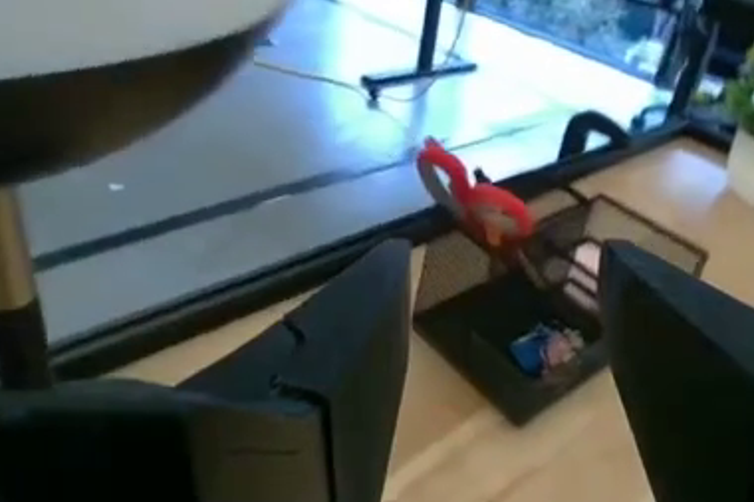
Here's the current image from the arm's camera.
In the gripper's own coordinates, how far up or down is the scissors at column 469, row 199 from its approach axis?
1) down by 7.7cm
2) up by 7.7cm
1
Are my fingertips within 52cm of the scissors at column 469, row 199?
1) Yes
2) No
1
